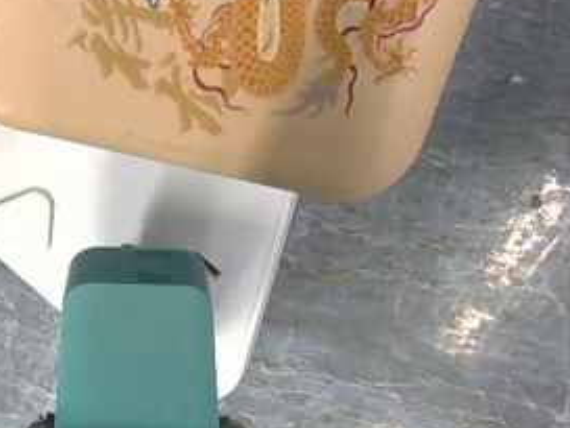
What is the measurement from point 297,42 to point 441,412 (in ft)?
0.48

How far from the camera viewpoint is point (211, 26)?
0.09m

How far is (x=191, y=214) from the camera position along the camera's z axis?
167 millimetres

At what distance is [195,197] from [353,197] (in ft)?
0.24

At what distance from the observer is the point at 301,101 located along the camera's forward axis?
9.3 centimetres

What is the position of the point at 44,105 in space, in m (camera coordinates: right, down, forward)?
(-0.028, -0.013, 0.095)

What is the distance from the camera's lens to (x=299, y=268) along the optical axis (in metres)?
0.20

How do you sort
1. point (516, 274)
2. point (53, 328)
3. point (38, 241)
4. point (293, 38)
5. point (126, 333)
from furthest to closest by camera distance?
point (53, 328)
point (516, 274)
point (38, 241)
point (126, 333)
point (293, 38)

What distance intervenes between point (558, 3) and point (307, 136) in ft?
0.30

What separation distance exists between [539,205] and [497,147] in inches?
0.62

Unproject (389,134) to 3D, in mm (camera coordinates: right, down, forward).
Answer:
(11, -8, 95)

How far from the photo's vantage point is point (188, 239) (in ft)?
0.55

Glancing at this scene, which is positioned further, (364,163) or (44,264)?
(44,264)

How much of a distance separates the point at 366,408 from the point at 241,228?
0.07 metres

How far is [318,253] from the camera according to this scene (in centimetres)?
20.2

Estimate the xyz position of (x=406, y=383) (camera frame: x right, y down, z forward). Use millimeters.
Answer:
(30, 43, 211)

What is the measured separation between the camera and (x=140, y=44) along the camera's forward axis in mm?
91

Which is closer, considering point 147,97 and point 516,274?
point 147,97

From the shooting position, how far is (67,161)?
16.1cm

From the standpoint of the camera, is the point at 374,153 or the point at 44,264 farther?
the point at 44,264

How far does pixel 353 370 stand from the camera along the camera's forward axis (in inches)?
8.40

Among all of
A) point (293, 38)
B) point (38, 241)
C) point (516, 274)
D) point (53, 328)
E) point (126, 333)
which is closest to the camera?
point (293, 38)

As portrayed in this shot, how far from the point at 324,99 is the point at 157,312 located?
0.197ft
